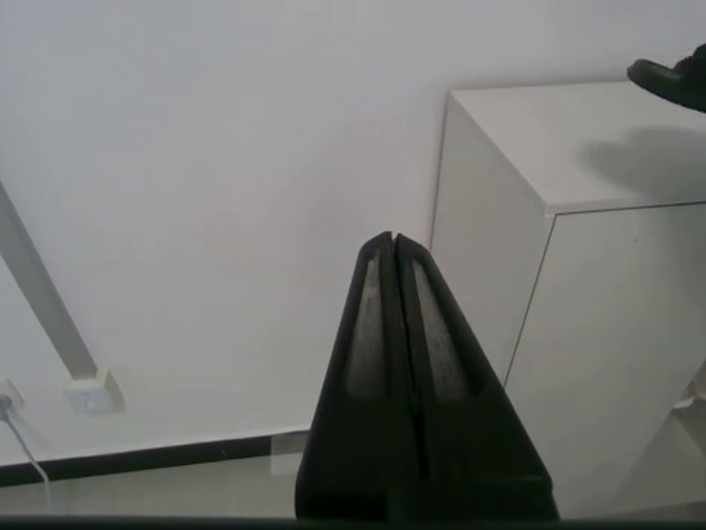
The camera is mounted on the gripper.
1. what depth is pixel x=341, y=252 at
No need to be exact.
It's about 67 cm away.
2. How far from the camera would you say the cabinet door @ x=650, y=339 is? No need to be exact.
Close to 46 cm.
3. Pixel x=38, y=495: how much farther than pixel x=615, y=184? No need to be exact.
It's 54 cm deeper.
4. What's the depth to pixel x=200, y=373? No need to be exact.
About 79 cm.
